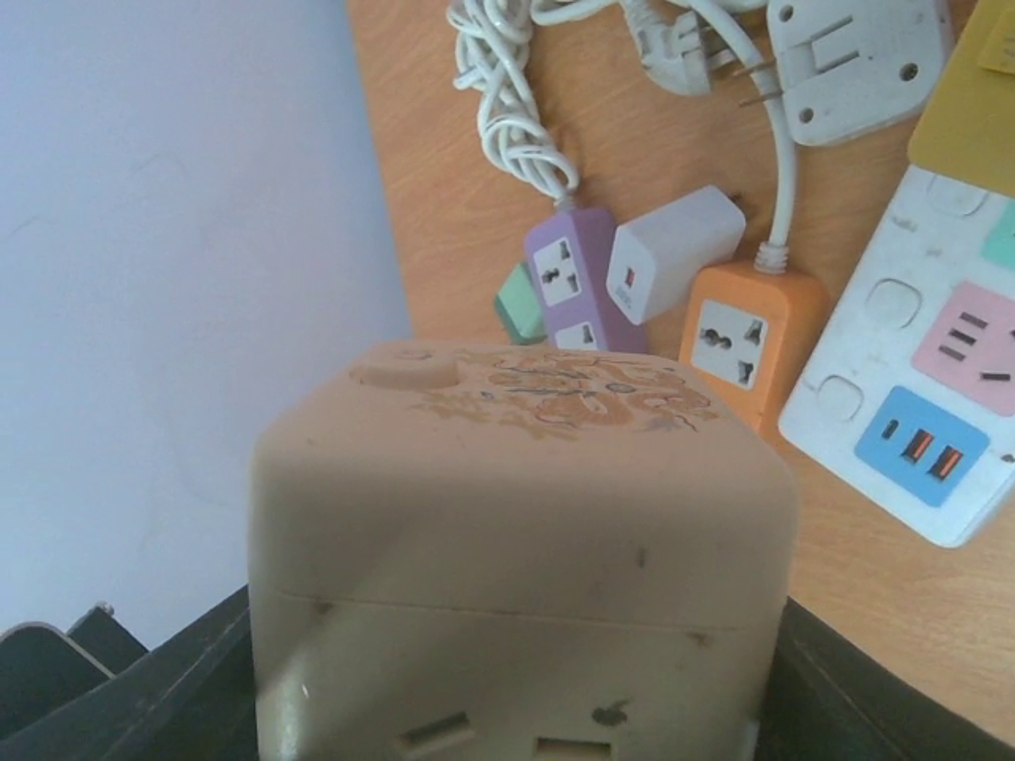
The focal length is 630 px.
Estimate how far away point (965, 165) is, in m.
0.146
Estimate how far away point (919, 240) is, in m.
0.208
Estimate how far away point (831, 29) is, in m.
0.228
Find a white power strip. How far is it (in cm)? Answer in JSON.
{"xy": [900, 405], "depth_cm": 22.4}
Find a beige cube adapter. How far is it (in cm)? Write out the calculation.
Position in the image: (519, 550)
Edge pixels: (249, 551), (790, 551)
Apparent size = 790 - 249 = 541 px
True size ≈ 5.1 cm
Depth = focal length × true size / apparent size = 630 × 5.1 / 541 = 5.9 cm
